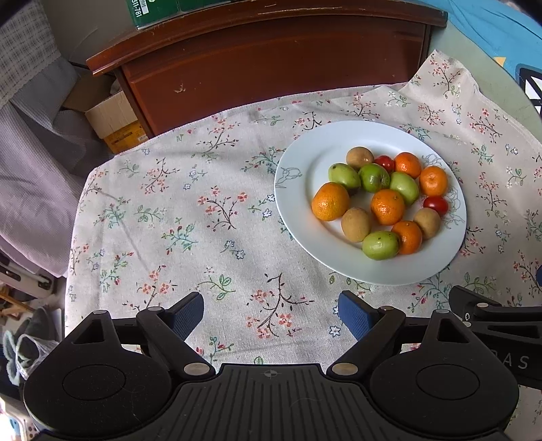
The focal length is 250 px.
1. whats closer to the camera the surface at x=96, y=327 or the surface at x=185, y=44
The surface at x=96, y=327
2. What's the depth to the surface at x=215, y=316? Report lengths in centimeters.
20.1 cm
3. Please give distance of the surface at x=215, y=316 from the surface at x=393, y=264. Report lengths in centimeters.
15.6 cm
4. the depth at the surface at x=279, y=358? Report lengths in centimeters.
17.6 cm
